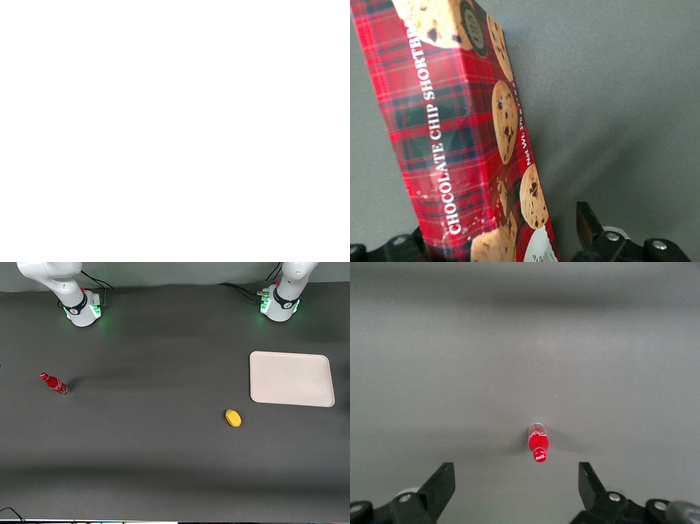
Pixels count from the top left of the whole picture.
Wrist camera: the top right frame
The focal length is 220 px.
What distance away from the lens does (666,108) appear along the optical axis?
159mm

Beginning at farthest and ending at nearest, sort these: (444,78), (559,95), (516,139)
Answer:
(559,95)
(516,139)
(444,78)

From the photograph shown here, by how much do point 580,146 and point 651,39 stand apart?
92 millimetres

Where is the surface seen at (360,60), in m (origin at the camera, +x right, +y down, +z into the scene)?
(-0.127, -0.055, 0.172)

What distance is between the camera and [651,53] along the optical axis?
15.6 centimetres

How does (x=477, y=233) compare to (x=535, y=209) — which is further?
(x=535, y=209)

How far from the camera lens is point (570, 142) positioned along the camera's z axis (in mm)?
167

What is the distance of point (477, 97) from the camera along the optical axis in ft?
0.283

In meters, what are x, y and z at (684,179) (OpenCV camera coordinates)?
(0.122, 0.037, 0.164)

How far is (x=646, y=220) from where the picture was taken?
0.557 feet

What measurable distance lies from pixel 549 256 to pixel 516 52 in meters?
0.152

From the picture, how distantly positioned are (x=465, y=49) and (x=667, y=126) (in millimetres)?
152

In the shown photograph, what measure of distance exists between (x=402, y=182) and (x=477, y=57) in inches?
5.52

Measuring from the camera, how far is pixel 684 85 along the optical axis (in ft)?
0.513

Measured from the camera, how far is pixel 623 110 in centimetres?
16.2

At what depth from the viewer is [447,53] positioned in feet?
0.263

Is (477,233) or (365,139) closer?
(477,233)
